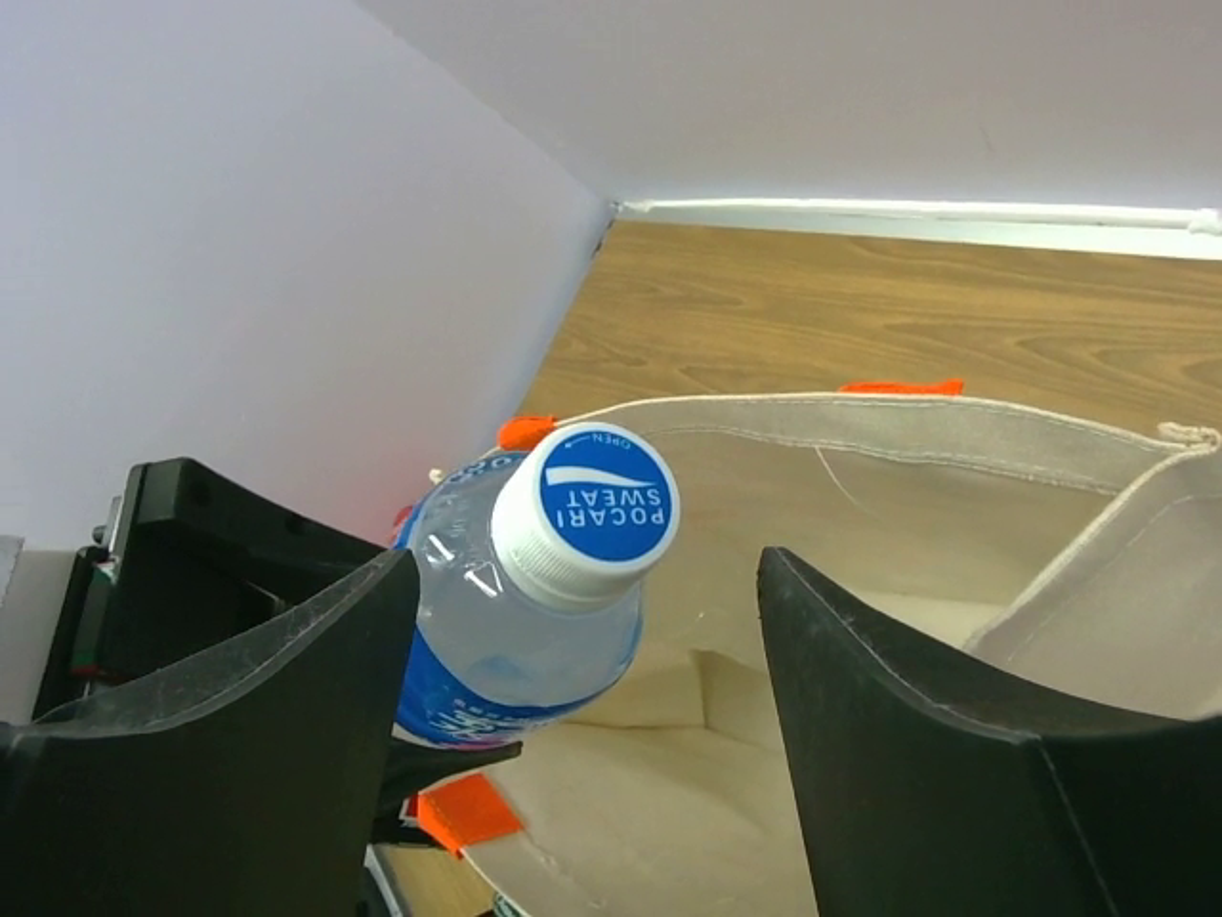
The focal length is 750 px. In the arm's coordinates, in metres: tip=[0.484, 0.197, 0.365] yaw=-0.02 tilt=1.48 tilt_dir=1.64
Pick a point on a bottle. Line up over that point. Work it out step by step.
Bottle: pixel (537, 543)
Where the gripper would land: (585, 561)
Gap right in the image ≈ 0.010 m, ignoring height (the point only appears left of the landing spot because of the viewpoint)
Gap up in the image ≈ -0.008 m, ignoring height (the point only appears above the landing spot because of the viewpoint)
Image right, in the arm's axes = (cos(yaw), sin(yaw)) = (cos(-0.02), sin(-0.02)) = (1.000, -0.020)
Image up, in the arm's axes = (-sin(yaw), cos(yaw)) = (0.020, 1.000)
Move = gap right * image right + gap up * image up = 0.010 * (1.000, -0.020) + (-0.008) * (0.020, 1.000) = (0.010, -0.008) m
New position = tip + move = (0.484, 0.197) + (0.010, -0.008) = (0.494, 0.189) m
Distance to move = sqrt(0.010^2 + (-0.008)^2) = 0.013 m
Lined up before the move (within 0.02 m)? 0.013 < 0.02, so yes
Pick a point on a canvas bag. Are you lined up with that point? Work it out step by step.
Canvas bag: pixel (1089, 574)
Where the gripper would land: (585, 561)
Gap right in the image ≈ 0.067 m
Gap up in the image ≈ 0.008 m
Image right, in the arm's axes = (cos(yaw), sin(yaw)) = (cos(-0.02), sin(-0.02)) = (1.000, -0.020)
Image up, in the arm's axes = (-sin(yaw), cos(yaw)) = (0.020, 1.000)
Move = gap right * image right + gap up * image up = 0.067 * (1.000, -0.020) + 0.008 * (0.020, 1.000) = (0.067, 0.007) m
New position = tip + move = (0.484, 0.197) + (0.067, 0.007) = (0.551, 0.204) m
Distance to move = sqrt(0.067^2 + 0.007^2) = 0.067 m
Lined up (within 0.02 m)? 0.067 >= 0.02, so no
